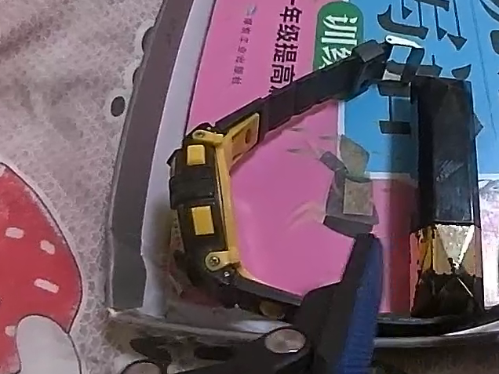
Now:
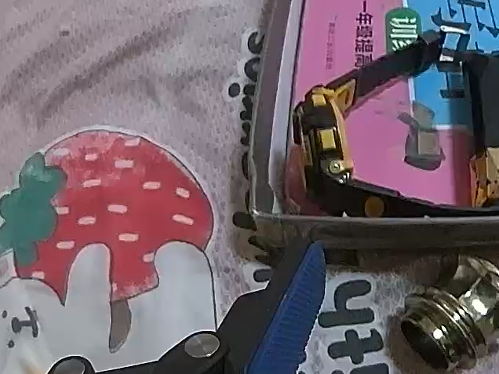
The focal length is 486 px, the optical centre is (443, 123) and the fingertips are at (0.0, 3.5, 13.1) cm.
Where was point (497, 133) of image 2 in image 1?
[451, 201]
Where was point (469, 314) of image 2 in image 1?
out of view
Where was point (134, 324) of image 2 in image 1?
out of view
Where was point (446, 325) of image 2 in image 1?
out of view
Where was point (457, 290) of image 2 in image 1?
out of view
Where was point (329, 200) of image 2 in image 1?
[212, 292]
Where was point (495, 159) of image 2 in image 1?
[445, 242]
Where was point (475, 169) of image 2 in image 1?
[417, 252]
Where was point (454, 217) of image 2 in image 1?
[383, 337]
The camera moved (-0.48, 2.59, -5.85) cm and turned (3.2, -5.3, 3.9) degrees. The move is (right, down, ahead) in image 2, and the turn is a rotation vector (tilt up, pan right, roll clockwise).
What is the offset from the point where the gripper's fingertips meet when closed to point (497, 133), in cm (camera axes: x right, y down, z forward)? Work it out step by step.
In image 1: (451, 201)
Lens distortion: small
Corrected for the turn = (451, 201) rotated by (-3.2, 5.3, -3.9) degrees = (503, 227)
Disparity in y = 227 - 133 = 94 px
Pixels from centre = 227 - 123 = 104 px
Depth = (focal length · move down - pixels from centre · move ahead) / disparity = (486 · 2.59 - 104 · (-5.85)) / 94 = (1258.74 - (-608.4)) / 94 = 1867.14 / 94 = 19.9 cm
Right of the camera = (x - centre x) · depth / focal length = (497 - 443) · 19.9 / 486 = 2.2 cm
Down from the camera = (y - centre y) · depth / focal length = (133 - 123) · 19.9 / 486 = 0.4 cm
From the fingertips = (right, down, depth) - fingertips = (2.2, 0.4, 19.9) - (0.0, 3.5, 13.1) = (2.2, -3.1, 6.8) cm
Between the fingers? no
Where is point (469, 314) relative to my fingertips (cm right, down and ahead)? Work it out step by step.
In image 1: out of view, so can't triangulate
Depth by eye ≈ 15.4 cm
Right of the camera ≈ 0.9 cm
Down from the camera ≈ 6.4 cm
From the fingertips = (right, down, depth) - fingertips = (0.9, 6.4, 15.4) - (0.0, 3.5, 13.1) = (0.9, 2.9, 2.3) cm
Between the fingers? no
